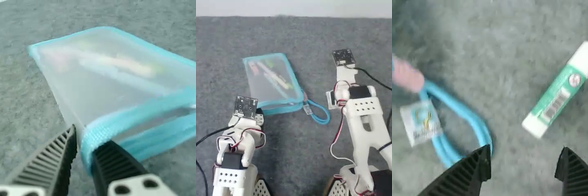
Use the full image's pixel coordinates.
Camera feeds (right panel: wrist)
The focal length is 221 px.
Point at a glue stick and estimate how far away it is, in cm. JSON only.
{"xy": [562, 89], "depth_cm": 18.2}
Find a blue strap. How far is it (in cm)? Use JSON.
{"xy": [454, 130], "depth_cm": 19.4}
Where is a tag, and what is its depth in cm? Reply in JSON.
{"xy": [420, 123], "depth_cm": 19.3}
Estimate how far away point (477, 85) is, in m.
0.191
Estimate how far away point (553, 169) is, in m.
0.196
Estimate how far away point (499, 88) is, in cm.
19.2
